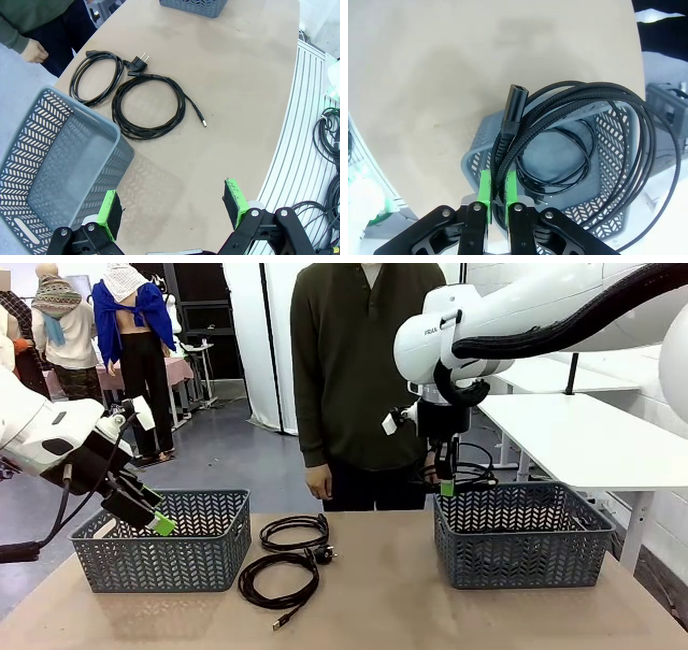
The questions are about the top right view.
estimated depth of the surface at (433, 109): 12.3 inches.
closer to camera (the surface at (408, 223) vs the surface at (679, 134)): The surface at (679, 134).
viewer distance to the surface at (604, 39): 11.1 inches.
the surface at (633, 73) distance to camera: 12.3 inches.
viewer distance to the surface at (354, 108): 11.5 inches.
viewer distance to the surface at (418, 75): 11.2 inches.
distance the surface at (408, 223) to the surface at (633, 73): 90.7 inches.
